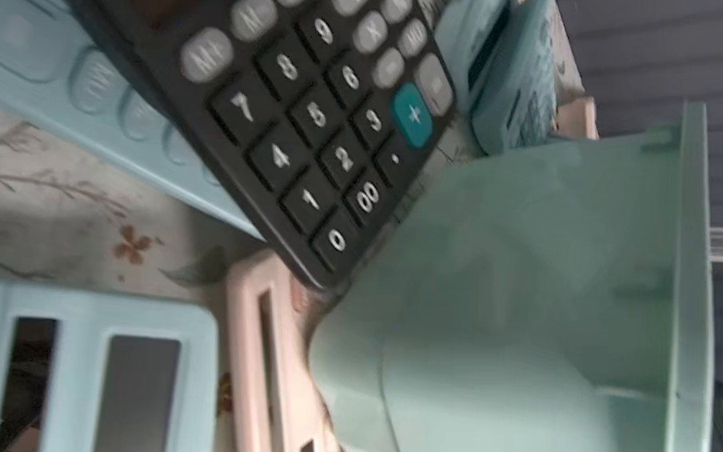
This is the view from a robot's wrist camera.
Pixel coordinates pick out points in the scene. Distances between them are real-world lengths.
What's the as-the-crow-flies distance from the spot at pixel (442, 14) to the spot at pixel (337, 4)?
~179 millimetres
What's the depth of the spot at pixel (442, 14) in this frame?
~353 millimetres
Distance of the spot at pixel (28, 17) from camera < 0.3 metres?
yep
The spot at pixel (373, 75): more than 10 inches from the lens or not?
nope
